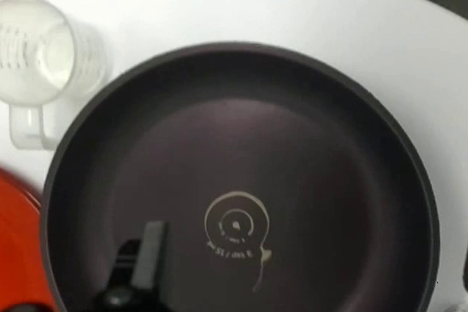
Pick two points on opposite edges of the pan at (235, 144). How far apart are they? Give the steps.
Physical size ~ 30.1 cm
Opposite edges: (55, 153), (438, 241)
Size in the image = sqrt((438 - 55)**2 + (241 - 153)**2) = 393 px
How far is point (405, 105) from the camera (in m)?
0.444
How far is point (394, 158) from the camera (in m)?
0.404
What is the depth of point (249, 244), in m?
0.477
